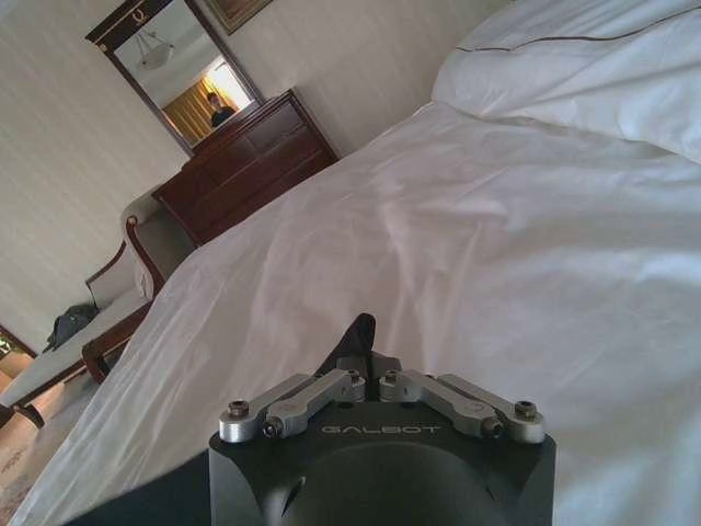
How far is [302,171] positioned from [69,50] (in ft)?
5.959

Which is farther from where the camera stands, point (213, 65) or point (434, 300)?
point (213, 65)

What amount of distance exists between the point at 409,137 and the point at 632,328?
2.794 feet

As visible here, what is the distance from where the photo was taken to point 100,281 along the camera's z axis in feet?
11.408

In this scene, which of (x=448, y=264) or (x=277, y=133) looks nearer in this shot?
(x=448, y=264)

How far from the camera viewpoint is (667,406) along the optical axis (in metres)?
0.243

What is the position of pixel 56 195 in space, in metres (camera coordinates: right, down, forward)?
(-2.246, -0.556, 3.301)

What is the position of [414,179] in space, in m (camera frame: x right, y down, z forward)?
(0.118, -0.151, 0.736)

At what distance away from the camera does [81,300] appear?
3677mm

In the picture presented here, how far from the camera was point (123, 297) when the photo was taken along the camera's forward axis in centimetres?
337.1

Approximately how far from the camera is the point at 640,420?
0.246 meters

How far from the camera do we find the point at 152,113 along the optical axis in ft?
10.052

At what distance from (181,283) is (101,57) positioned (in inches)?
100.88

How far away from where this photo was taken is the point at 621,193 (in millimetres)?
408

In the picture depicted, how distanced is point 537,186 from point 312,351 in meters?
0.323

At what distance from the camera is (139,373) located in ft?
2.707

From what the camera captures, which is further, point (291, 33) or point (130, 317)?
point (291, 33)
